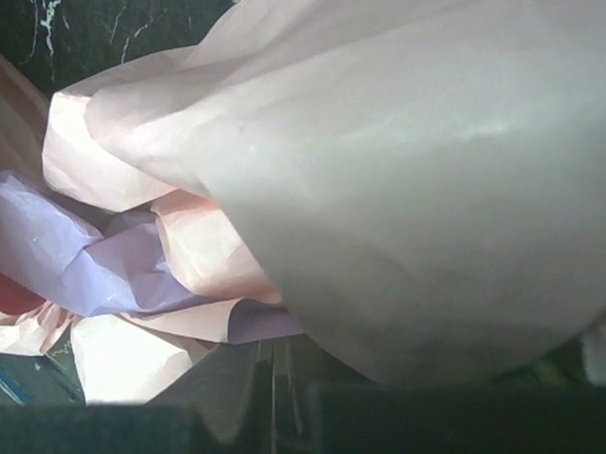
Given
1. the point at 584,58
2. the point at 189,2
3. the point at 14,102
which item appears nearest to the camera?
the point at 584,58

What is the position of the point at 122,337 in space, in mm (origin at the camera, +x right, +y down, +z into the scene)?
(-42, 25, 136)

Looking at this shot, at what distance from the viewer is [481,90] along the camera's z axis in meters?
0.066

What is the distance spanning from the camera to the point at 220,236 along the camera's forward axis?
11.1 cm

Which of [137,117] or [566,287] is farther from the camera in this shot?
[137,117]

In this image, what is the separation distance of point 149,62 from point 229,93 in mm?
37

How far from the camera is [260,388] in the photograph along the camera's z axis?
0.083 metres

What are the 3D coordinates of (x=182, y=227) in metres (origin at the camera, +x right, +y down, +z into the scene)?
(-0.023, 0.000, 0.116)

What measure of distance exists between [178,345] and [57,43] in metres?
0.089

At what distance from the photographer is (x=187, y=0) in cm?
12.3

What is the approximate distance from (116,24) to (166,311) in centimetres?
6.9

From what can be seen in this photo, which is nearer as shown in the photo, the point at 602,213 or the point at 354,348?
the point at 602,213

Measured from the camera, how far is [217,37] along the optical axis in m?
0.105

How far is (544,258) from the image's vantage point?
0.234ft

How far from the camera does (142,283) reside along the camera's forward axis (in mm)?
124

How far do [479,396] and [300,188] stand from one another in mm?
51

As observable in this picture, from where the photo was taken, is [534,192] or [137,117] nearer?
[534,192]

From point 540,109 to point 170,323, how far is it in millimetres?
88

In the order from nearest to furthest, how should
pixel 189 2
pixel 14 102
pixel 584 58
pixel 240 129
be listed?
1. pixel 584 58
2. pixel 240 129
3. pixel 189 2
4. pixel 14 102

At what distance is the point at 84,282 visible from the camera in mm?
128

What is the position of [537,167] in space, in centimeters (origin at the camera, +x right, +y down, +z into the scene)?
(2.5, -0.6, 6.6)

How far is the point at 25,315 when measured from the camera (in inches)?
5.96
